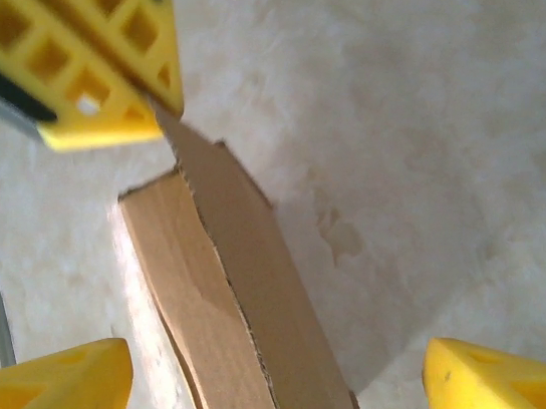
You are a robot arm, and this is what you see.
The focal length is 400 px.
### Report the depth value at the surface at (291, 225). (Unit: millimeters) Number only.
307

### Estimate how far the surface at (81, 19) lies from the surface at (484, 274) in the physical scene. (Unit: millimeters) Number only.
290

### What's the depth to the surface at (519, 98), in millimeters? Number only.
304

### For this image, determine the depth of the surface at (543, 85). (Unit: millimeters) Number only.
304

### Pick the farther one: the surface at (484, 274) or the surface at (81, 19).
surface at (484, 274)

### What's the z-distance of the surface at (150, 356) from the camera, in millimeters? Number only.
301

